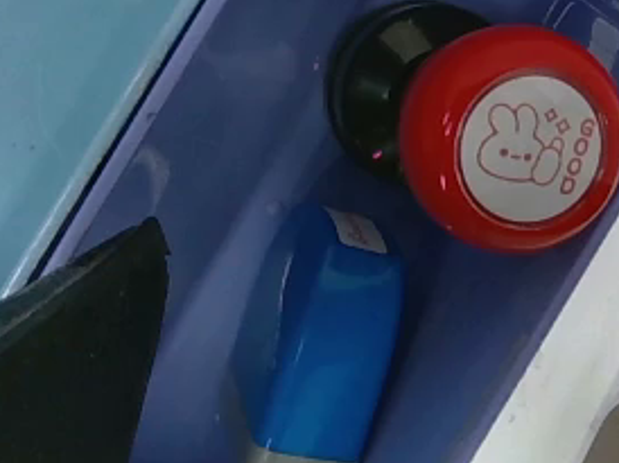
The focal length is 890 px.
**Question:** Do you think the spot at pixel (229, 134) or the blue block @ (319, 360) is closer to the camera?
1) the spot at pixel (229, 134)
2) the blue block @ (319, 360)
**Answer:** 2

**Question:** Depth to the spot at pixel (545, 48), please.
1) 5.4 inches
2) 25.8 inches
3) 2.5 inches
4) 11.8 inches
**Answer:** 1

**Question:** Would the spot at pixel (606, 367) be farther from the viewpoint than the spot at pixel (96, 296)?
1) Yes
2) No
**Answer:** 1

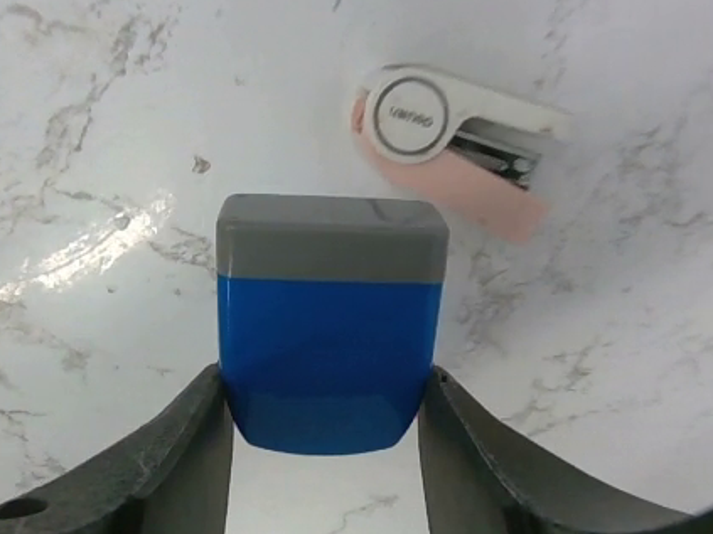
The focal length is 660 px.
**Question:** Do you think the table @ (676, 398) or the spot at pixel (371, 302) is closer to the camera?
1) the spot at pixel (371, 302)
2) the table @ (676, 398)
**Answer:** 1

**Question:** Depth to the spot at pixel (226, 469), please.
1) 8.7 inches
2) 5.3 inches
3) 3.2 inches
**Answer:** 2

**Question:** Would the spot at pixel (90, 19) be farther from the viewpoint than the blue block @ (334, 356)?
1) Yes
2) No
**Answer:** 1

